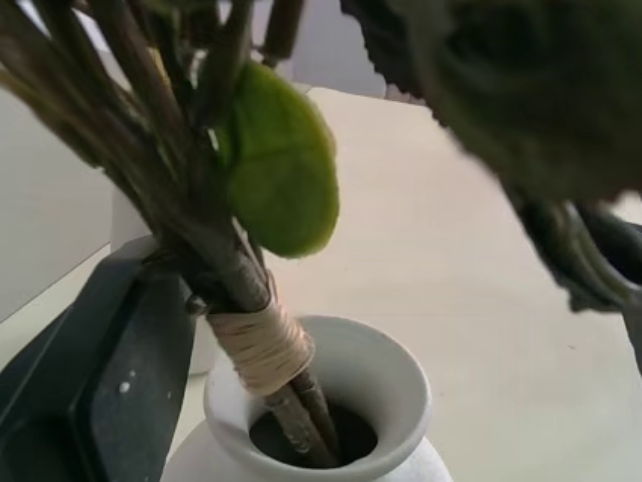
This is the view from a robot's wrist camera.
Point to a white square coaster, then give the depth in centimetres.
not visible
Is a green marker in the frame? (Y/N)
N
